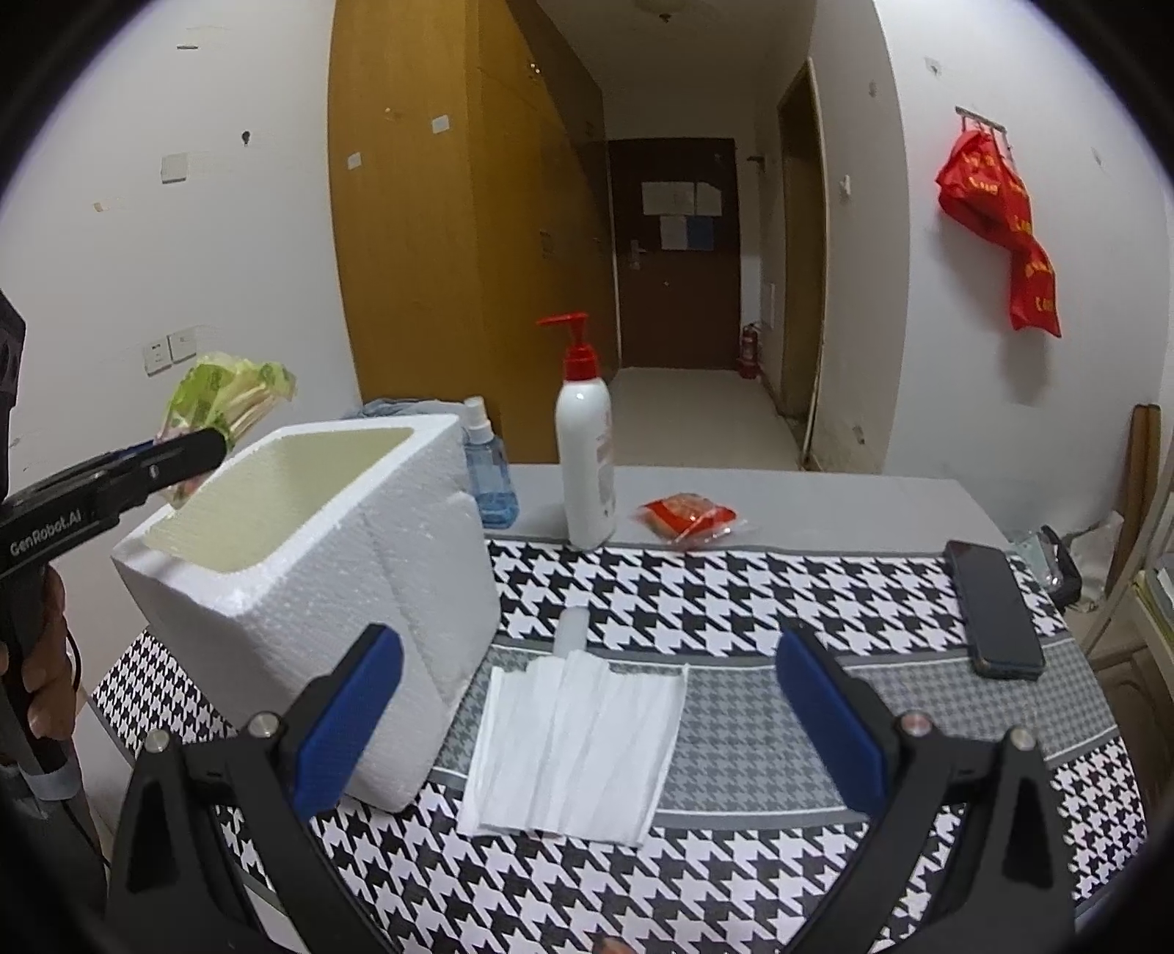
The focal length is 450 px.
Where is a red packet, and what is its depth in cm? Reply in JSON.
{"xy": [690, 519], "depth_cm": 39.0}
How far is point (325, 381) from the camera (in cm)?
136.6
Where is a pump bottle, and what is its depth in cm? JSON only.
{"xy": [585, 448], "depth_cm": 35.1}
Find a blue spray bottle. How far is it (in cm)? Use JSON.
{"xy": [487, 470], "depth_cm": 41.9}
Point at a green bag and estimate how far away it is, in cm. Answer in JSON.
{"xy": [219, 387], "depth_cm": 15.1}
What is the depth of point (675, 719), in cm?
24.1
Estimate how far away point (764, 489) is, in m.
0.466
